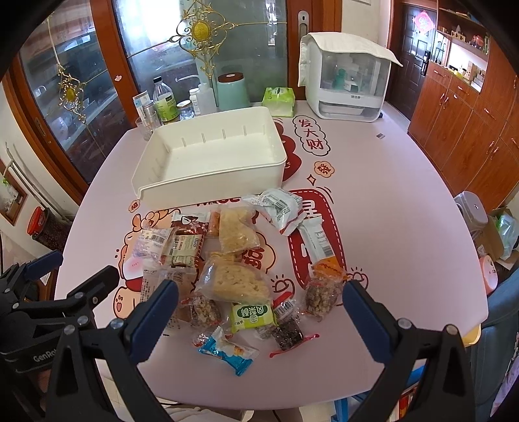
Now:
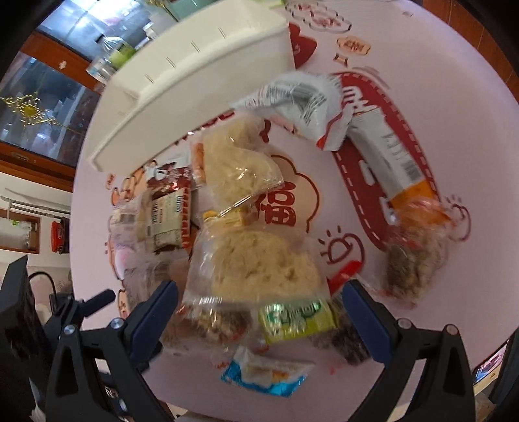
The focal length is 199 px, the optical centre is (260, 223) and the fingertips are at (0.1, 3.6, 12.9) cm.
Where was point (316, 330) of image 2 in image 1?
[263, 324]
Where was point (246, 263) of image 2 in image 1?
[234, 278]
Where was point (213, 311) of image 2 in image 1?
[208, 302]
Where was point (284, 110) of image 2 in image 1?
[269, 210]
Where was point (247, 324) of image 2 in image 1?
[222, 318]
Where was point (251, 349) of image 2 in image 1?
[223, 331]
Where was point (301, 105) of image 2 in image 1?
[277, 210]
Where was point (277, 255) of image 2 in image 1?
[249, 278]
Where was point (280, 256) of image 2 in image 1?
[251, 279]
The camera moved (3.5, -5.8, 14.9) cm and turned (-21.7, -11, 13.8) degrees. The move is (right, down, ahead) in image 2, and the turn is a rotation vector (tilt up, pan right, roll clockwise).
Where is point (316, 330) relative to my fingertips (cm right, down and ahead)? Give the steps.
Same point in image 1: (263, 324)
Lens distortion: noticeable, but triangulation still works here
With the camera's turn undone = (263, 324) rotated by (21.7, 11, -13.8) degrees = (313, 236)
Parallax in y = 236 - 330 = -94 px
Pixels from centre = 236 - 223 = 13 px
Depth = (focal length * move down - pixels from centre * move ahead) / parallax = (199 * (-5.8) - 13 * 14.9) / (-94) = (-1154.2 - 193.7) / (-94) = -1347.9 / (-94) = 14.3 cm
Right of the camera ~ 4.6 cm
Down from the camera ~ 8.9 cm
From the fingertips = (right, down, depth) - fingertips = (4.6, 8.9, 14.3) - (0.1, 3.6, 12.9) = (4.5, 5.3, 1.4) cm
Between the fingers? no
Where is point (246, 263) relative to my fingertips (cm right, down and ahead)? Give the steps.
Same point in image 1: (234, 278)
Lens distortion: small
With the camera's turn undone = (234, 278) rotated by (21.7, 11, -13.8) degrees = (277, 202)
Parallax in y = 202 - 263 = -61 px
Pixels from centre = 202 - 223 = -21 px
Depth = (focal length * move down - pixels from centre * move ahead) / parallax = (199 * (-5.8) - (-21) * 14.9) / (-61) = (-1154.2 - (-312.9)) / (-61) = -841.3 / (-61) = 13.8 cm
Right of the camera = (x - centre x) * depth / focal length = (246 - 260) * 13.8 / 199 = -1.0 cm
Down from the camera = (y - centre y) * depth / focal length = (263 - 223) * 13.8 / 199 = 2.8 cm
From the fingertips = (right, down, depth) - fingertips = (-1.0, 2.8, 13.8) - (0.1, 3.6, 12.9) = (-1.1, -0.8, 0.9) cm
Between the fingers? maybe
